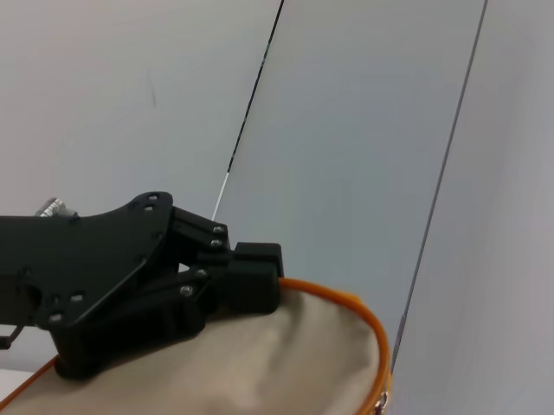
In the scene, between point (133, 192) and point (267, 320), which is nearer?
point (267, 320)

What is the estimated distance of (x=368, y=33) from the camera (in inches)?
31.73

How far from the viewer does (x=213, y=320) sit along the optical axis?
170 mm

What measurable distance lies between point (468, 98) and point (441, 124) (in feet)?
0.160

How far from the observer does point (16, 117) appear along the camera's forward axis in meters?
0.723

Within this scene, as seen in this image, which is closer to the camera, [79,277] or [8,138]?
[79,277]

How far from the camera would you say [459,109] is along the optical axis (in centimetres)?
69.8

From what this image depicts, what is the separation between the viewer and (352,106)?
0.790 meters

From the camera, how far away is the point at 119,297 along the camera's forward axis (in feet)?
0.539

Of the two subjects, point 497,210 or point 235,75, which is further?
point 235,75

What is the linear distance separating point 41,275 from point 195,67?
0.764 metres

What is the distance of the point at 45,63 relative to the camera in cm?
74.1

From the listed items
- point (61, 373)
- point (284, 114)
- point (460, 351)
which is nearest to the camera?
point (61, 373)

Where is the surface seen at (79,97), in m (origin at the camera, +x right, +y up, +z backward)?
(-0.298, 0.163, -0.773)

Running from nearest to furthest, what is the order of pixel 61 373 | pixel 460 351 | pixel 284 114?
pixel 61 373, pixel 460 351, pixel 284 114

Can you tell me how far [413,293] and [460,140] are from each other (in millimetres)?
212

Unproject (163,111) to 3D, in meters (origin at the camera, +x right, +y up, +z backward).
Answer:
(-0.195, 0.159, -0.856)

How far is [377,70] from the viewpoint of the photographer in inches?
30.63

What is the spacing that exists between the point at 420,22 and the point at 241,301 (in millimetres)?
693

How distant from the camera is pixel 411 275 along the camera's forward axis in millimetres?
683

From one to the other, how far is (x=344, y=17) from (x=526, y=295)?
501 millimetres

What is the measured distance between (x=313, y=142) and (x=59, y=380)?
68.6cm

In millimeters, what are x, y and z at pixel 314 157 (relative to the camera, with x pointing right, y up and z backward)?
(49, 79, -808)
